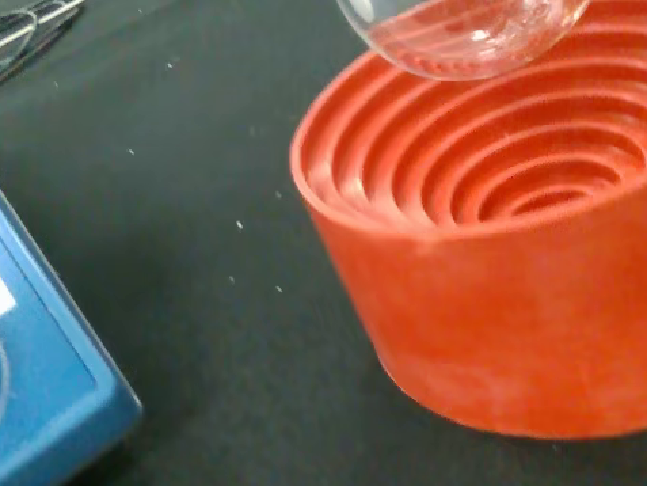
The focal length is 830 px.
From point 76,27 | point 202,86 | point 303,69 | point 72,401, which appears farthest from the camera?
point 76,27

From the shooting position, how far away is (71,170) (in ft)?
1.088

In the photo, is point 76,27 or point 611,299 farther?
point 76,27

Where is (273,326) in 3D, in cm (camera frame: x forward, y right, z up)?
(21.1, -1.3, -2.1)

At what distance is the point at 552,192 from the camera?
0.624 feet

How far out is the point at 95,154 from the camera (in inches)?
13.24

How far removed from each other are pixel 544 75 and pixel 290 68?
160 mm

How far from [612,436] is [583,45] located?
8.5 centimetres

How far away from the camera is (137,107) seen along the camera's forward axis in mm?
358

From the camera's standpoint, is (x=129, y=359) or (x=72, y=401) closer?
(x=72, y=401)

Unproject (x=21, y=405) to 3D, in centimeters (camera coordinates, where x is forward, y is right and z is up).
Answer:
(17.5, -6.4, -3.4)

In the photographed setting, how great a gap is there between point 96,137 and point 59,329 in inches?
7.09

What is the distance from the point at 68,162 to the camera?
0.339m

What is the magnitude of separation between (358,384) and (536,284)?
64 mm

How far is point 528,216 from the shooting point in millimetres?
126

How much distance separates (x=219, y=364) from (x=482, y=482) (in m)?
0.078

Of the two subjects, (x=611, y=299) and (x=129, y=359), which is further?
(x=129, y=359)

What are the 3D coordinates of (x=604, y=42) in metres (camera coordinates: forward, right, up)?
(0.181, 0.060, 0.043)

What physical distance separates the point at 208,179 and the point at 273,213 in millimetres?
42

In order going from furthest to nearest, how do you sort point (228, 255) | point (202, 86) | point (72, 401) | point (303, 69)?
point (202, 86)
point (303, 69)
point (228, 255)
point (72, 401)

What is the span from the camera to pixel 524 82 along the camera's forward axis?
0.189 metres

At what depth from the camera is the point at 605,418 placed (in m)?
0.148

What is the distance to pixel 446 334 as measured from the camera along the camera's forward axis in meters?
0.146
